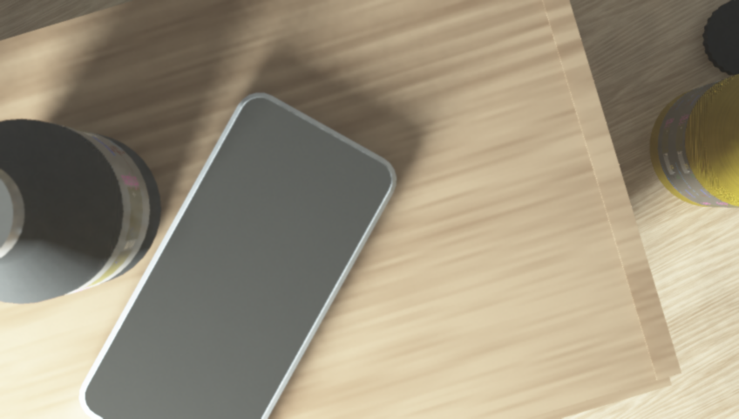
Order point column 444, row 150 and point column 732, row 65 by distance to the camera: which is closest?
point column 444, row 150

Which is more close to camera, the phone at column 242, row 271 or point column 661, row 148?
the phone at column 242, row 271

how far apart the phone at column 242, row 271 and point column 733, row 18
71.9 cm

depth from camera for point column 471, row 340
74.9 cm

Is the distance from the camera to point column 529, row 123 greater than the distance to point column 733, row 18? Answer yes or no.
no

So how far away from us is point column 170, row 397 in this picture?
74.0 cm

